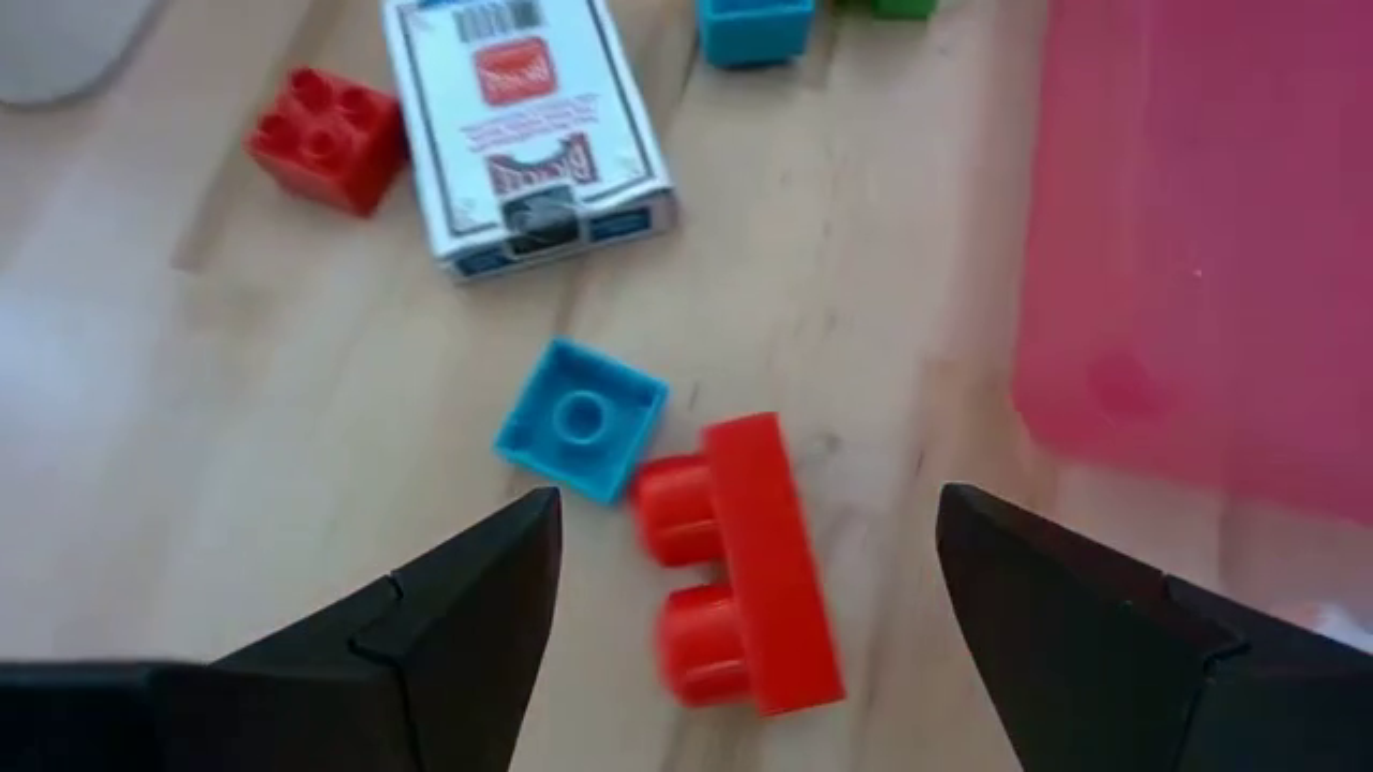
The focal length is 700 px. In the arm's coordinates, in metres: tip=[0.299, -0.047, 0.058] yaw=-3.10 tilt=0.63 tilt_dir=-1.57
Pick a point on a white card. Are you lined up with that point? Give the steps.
White card: pixel (526, 129)
Going straight down, the gripper lands at: (733, 535)
Offset right in the image: about -0.055 m
Offset up in the image: about 0.113 m
Image right, in the arm's axes = (cos(yaw), sin(yaw)) = (cos(-3.10), sin(-3.10)) = (-0.999, -0.042)
Image up, in the arm's axes = (-sin(yaw), cos(yaw)) = (0.042, -0.999)
Move = offset right * image right + offset up * image up = -0.055 * (-0.999, -0.042) + 0.113 * (0.042, -0.999) = (0.060, -0.111) m
New position = tip + move = (0.299, -0.047) + (0.060, -0.111) = (0.359, -0.158) m
Distance to move = sqrt(0.060^2 + (-0.111)^2) = 0.126 m
Lined up (within 0.02 m)? 0.126 >= 0.02, so no
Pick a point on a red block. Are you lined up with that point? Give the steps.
Red block: pixel (739, 569)
Going straight down, the gripper lands at: (733, 535)
Offset right in the image: about 0.001 m
Offset up in the image: about -0.007 m
Image right, in the arm's axes = (cos(yaw), sin(yaw)) = (cos(-3.10), sin(-3.10)) = (-0.999, -0.042)
Image up, in the arm's axes = (-sin(yaw), cos(yaw)) = (0.042, -0.999)
Move = offset right * image right + offset up * image up = 0.001 * (-0.999, -0.042) + (-0.007) * (0.042, -0.999) = (-0.001, 0.007) m
New position = tip + move = (0.299, -0.047) + (-0.001, 0.007) = (0.298, -0.040) m
Distance to move = sqrt((-0.001)^2 + 0.007^2) = 0.007 m
Lined up (within 0.02 m)? 0.007 < 0.02, so yes
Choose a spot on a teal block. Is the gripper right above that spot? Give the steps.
Teal block: pixel (580, 414)
Going straight down, the gripper lands at: (733, 535)
Offset right in the image: about -0.037 m
Offset up in the image: about 0.032 m
Image right, in the arm's axes = (cos(yaw), sin(yaw)) = (cos(-3.10), sin(-3.10)) = (-0.999, -0.042)
Image up, in the arm's axes = (-sin(yaw), cos(yaw)) = (0.042, -0.999)
Move = offset right * image right + offset up * image up = -0.037 * (-0.999, -0.042) + 0.032 * (0.042, -0.999) = (0.038, -0.030) m
New position = tip + move = (0.299, -0.047) + (0.038, -0.030) = (0.337, -0.077) m
Distance to move = sqrt(0.038^2 + (-0.030)^2) = 0.048 m
Lined up (within 0.02 m)? 0.048 >= 0.02, so no
